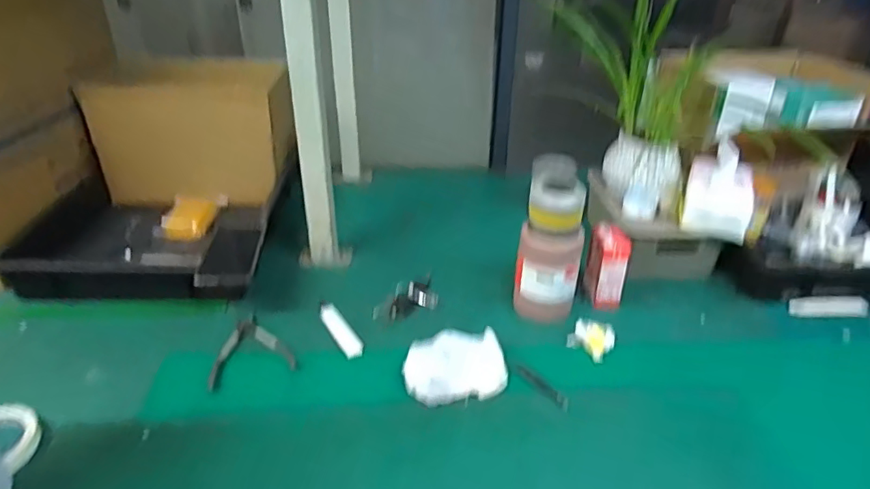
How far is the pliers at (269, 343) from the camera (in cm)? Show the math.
Opposite edges: (207, 385), (297, 361)
Actual size parallel to the image plane: about 12.6 cm
Apparent size = sqrt((297 - 207)^2 + (385 - 361)^2) = 93 px
Focal length: about 550 px
Depth = focal length * actual size / apparent size = 550 * 12.6 / 93 = 74.5 cm
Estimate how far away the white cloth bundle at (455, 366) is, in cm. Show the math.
Opposite edges: (402, 369), (508, 369)
Actual size parallel to the image plane: about 13.7 cm
Apparent size = 508 - 402 = 106 px
Depth = focal length * actual size / apparent size = 550 * 13.7 / 106 = 71.1 cm
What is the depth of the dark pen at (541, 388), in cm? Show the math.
Opposite edges: (515, 364), (568, 407)
Actual size parallel to the image plane: about 8.5 cm
Apparent size = sqrt((568 - 515)^2 + (407 - 364)^2) = 68 px
Depth = focal length * actual size / apparent size = 550 * 8.5 / 68 = 68.8 cm
